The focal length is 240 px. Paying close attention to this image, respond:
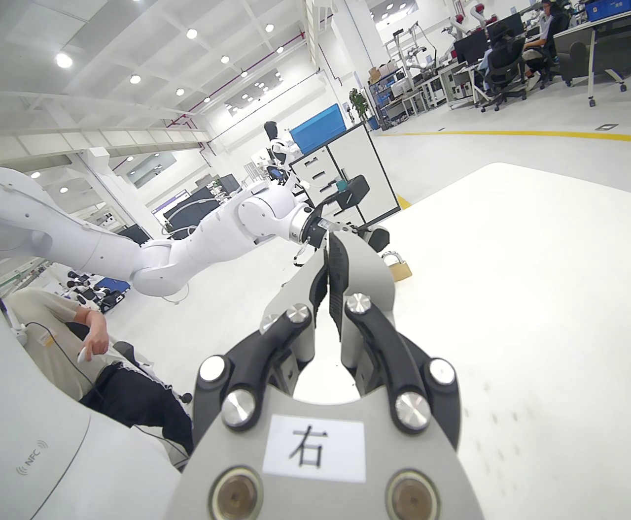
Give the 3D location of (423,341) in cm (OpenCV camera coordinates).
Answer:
(14.2, 12.3, 31.5)

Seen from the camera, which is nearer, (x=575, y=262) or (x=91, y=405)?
(x=575, y=262)

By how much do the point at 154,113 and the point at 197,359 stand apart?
5.85 meters

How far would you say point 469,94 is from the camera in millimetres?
3939

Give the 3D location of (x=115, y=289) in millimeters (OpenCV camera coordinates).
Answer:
(-4685, 896, 5153)

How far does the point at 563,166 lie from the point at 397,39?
5154 mm

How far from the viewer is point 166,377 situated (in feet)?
6.77

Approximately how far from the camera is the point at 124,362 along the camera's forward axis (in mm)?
986

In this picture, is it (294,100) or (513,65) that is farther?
(294,100)

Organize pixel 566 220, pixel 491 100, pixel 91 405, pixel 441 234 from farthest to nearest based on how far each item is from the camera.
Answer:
pixel 491 100
pixel 91 405
pixel 441 234
pixel 566 220

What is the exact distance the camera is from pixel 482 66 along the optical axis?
10.312 feet

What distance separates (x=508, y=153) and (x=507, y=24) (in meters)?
2.53

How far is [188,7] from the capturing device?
124.30 inches

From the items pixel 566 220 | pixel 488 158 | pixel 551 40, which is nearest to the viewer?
pixel 566 220

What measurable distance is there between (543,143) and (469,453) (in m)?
2.75

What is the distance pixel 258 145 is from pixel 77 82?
3.64 metres

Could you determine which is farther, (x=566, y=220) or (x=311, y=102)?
(x=311, y=102)

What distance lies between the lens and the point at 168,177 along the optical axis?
588.3 cm

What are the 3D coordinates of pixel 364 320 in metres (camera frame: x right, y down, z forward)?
(0.016, 0.024, 0.082)

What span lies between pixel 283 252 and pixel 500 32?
13.814ft

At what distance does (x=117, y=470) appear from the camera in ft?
0.88

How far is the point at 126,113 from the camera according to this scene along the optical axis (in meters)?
4.64

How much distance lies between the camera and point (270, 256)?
321.4cm
